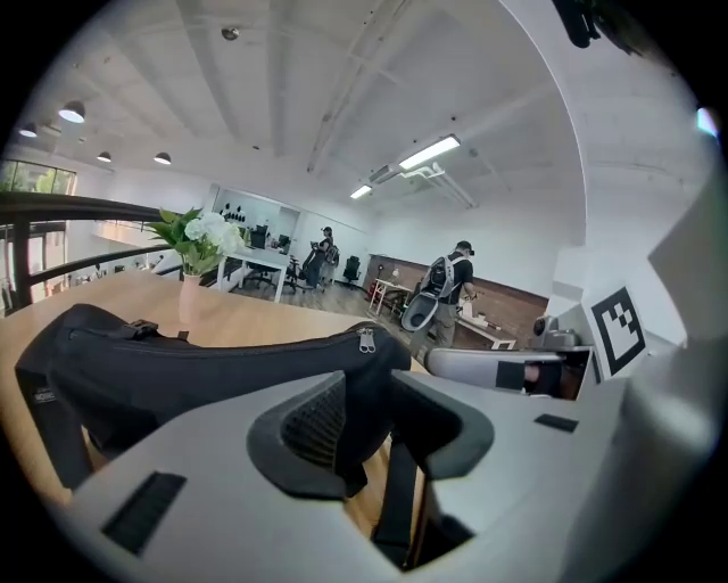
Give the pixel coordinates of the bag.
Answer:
[171, 366]

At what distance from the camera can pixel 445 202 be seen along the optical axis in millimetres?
3375

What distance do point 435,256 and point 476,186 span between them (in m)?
1.649

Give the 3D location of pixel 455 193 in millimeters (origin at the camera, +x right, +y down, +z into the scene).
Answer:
(1625, -1715, 2627)

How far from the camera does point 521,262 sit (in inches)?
79.51

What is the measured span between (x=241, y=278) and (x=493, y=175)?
465.8 cm

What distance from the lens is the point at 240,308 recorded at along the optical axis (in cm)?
51.4

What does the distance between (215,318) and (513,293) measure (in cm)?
315.4

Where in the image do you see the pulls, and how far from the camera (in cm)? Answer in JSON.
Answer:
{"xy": [367, 338], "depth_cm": 19.7}

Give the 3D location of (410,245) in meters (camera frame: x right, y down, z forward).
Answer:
(1.140, -1.091, 4.156)

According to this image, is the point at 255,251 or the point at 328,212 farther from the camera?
the point at 328,212

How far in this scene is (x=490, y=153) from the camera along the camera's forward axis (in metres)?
1.766

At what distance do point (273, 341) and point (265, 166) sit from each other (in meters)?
6.069

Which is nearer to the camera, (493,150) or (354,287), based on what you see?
(493,150)

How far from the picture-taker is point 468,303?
2257 millimetres

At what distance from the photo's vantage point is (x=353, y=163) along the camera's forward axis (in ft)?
12.438

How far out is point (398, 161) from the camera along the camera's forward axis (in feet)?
8.402

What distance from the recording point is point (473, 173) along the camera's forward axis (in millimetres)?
2406

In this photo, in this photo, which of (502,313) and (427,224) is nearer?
(502,313)
